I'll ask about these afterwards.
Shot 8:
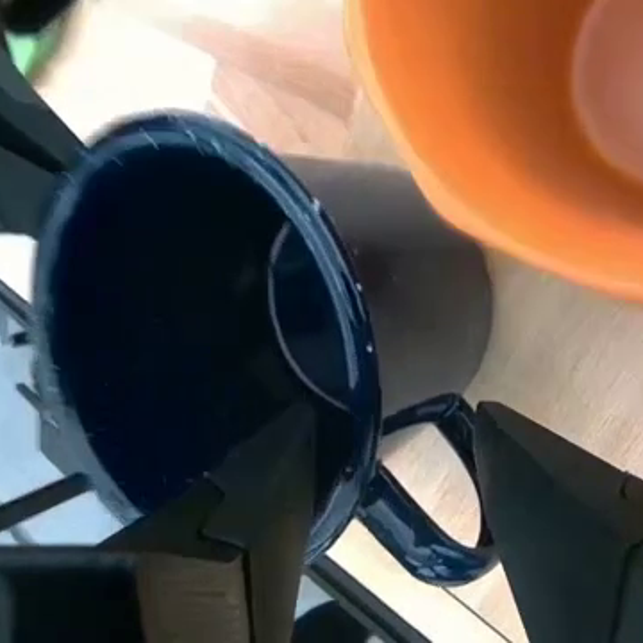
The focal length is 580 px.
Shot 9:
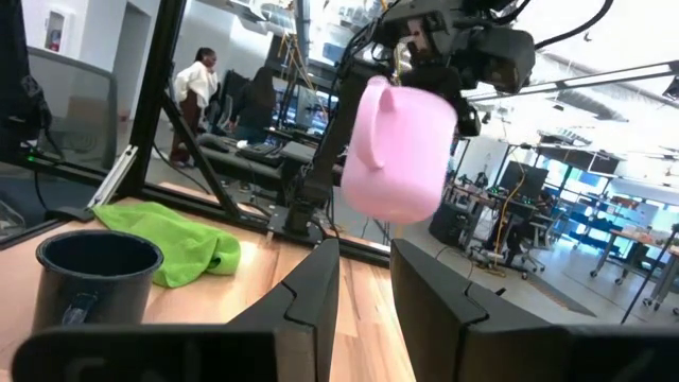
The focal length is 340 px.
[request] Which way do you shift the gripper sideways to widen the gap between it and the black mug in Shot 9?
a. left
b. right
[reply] b. right
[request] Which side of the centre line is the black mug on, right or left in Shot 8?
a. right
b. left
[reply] b. left
